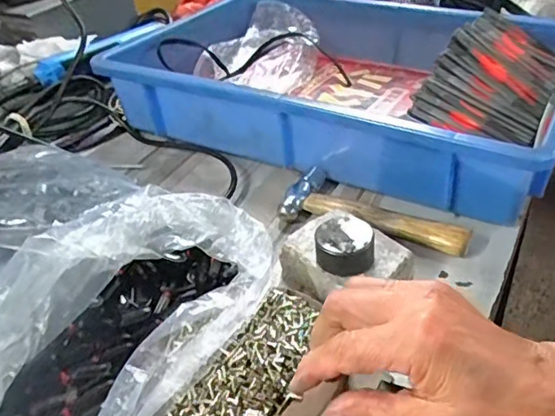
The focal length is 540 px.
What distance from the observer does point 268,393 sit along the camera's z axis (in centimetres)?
29.2

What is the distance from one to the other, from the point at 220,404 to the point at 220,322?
52 millimetres

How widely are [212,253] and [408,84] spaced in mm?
378

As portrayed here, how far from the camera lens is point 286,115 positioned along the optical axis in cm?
45.0

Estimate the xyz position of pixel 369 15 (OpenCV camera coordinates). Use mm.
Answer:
(114, -236, 660)

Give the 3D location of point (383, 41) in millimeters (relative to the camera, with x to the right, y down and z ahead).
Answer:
(134, -208, 672)

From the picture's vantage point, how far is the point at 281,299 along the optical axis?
342 millimetres

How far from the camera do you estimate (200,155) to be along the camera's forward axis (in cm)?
52.7

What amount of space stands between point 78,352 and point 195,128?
0.845ft

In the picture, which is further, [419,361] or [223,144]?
[223,144]

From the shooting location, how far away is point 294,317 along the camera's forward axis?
0.331 meters

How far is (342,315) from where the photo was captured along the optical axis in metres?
0.261

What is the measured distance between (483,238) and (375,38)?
363 mm

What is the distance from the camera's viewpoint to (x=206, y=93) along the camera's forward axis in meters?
0.483

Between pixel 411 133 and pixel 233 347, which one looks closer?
pixel 233 347

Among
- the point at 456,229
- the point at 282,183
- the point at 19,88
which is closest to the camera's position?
the point at 456,229

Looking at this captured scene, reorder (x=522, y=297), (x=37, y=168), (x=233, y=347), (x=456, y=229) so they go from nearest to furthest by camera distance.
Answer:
(x=233, y=347) → (x=456, y=229) → (x=37, y=168) → (x=522, y=297)

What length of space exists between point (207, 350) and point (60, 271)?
0.096m

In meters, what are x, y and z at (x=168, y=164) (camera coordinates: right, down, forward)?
(-0.104, -0.041, 0.531)

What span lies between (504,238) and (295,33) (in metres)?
0.393

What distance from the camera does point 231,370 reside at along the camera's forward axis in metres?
0.300

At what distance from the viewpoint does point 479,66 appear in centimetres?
46.1
